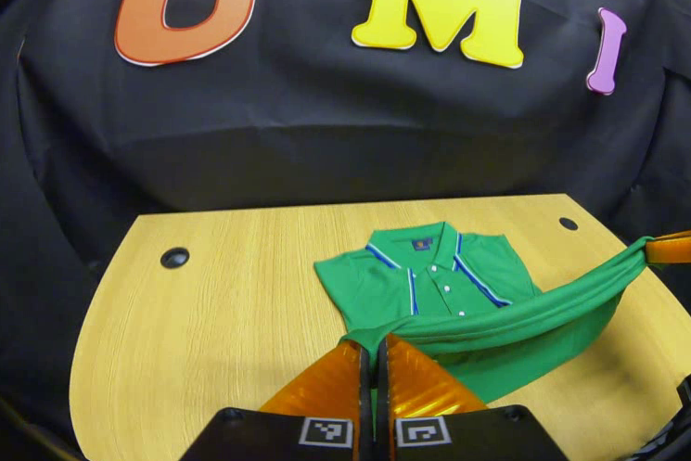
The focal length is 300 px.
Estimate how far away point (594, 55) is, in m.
0.454
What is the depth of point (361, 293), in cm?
39.4
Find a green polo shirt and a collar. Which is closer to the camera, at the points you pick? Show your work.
Green polo shirt: at (435, 285), depth ≈ 41.9 cm
Collar: at (390, 243), depth ≈ 48.8 cm
Compare the depths: 41.9 < 48.8
Closer to the camera: green polo shirt
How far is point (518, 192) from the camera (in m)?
0.706
